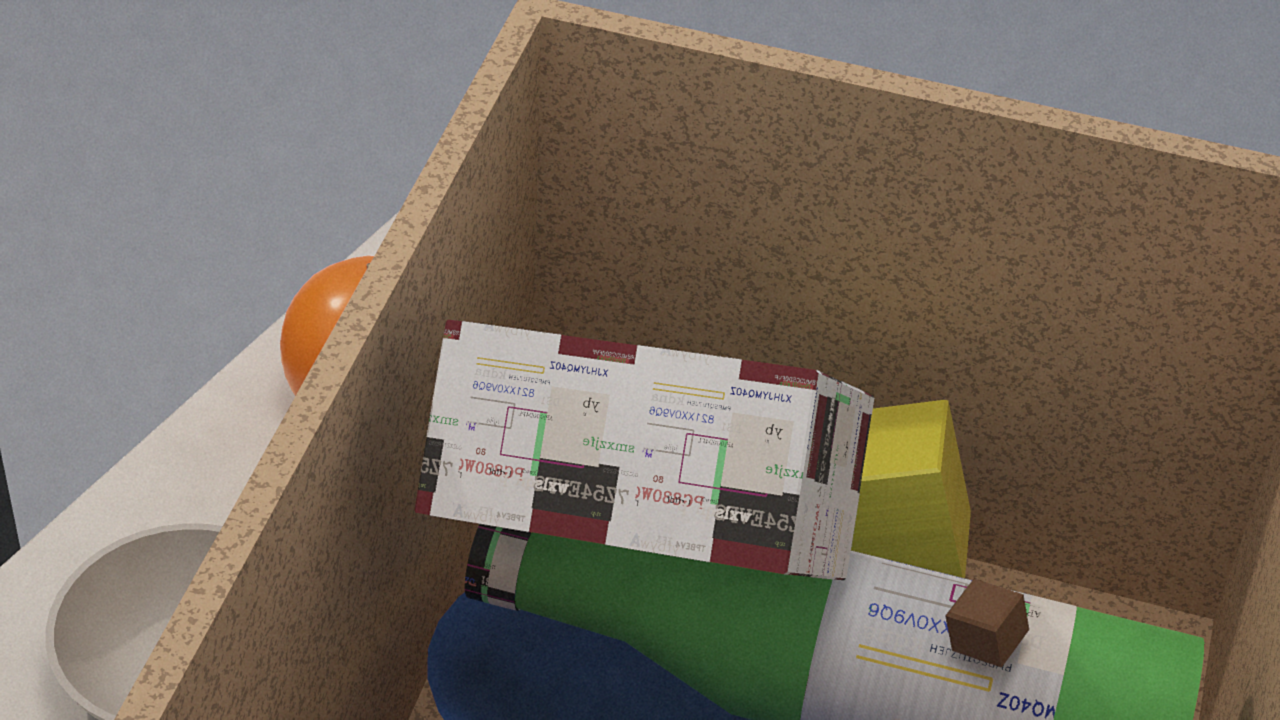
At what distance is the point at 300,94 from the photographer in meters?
2.216

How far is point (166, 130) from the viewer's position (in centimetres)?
216.9

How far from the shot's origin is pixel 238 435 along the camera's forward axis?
0.960m

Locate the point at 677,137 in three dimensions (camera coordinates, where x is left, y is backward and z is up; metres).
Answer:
(-0.013, -0.826, 0.078)

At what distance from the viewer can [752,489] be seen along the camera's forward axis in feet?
2.175

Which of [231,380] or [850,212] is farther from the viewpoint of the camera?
[231,380]

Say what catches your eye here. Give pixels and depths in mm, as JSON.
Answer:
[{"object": "bottle", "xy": [837, 636], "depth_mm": 724}, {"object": "cube", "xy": [987, 622], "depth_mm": 699}]

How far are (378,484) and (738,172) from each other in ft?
0.590

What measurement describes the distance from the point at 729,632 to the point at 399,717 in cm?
16.7

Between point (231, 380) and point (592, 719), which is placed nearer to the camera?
point (592, 719)

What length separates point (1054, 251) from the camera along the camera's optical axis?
0.813m

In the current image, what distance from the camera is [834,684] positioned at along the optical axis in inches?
28.54

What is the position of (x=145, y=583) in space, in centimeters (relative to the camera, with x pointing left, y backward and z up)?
(18.6, -88.6, -8.4)

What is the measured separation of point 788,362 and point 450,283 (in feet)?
0.544

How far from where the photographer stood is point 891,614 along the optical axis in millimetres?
726

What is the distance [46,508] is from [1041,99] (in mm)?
1022

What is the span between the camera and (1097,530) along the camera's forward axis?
0.898 meters

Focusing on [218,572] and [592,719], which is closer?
[218,572]
